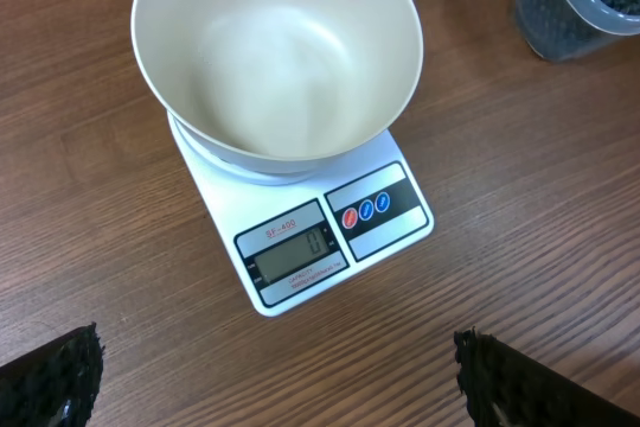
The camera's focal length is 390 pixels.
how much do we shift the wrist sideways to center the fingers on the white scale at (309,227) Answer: 16 millimetres right
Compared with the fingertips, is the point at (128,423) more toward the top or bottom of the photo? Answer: bottom
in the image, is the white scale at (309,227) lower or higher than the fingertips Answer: higher
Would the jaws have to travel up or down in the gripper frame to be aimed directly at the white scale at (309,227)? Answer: down
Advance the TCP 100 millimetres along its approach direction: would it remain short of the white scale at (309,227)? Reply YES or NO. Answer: YES
